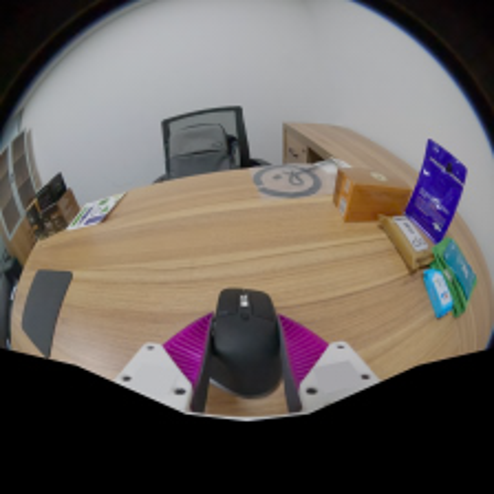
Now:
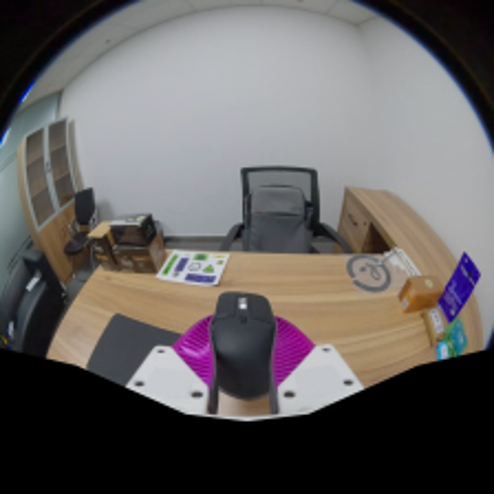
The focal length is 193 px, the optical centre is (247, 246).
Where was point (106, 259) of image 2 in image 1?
[37, 227]
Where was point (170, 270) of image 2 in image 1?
[78, 220]
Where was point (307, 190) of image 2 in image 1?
[231, 127]
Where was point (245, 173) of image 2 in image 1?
[166, 124]
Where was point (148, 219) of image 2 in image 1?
[58, 178]
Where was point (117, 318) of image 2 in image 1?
[39, 274]
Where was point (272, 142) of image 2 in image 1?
[204, 96]
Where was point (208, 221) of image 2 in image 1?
hidden
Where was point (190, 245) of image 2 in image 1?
hidden
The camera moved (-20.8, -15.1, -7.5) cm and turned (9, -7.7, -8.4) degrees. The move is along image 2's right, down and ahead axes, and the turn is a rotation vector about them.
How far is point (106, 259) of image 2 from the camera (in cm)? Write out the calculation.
Match in image 1: (37, 227)
Lens distortion: too large to triangulate
Estimated depth ≈ 51.2 cm
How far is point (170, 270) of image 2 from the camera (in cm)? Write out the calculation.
Match in image 1: (78, 220)
Lens distortion: too large to triangulate
Estimated depth ≈ 55.8 cm
